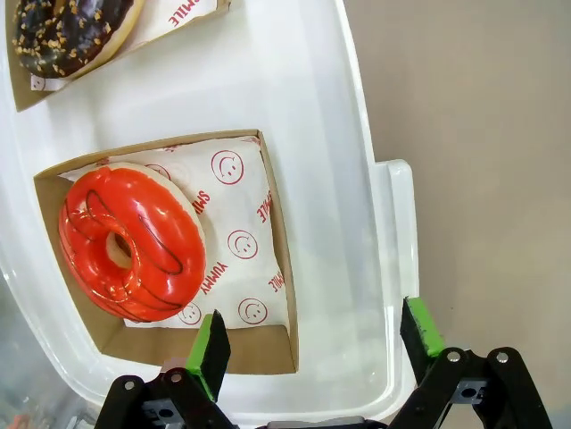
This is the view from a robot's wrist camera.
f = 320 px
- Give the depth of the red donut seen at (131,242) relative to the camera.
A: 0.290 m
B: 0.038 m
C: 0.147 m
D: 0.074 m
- C: 0.147 m
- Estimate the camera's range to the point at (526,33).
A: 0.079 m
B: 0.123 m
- B: 0.123 m
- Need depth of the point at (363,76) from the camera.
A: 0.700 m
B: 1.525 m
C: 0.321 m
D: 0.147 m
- D: 0.147 m
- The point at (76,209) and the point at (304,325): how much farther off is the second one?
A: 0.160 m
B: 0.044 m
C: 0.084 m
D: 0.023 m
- B: 0.044 m
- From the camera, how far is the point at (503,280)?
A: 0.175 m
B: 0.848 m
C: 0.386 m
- A: 0.175 m
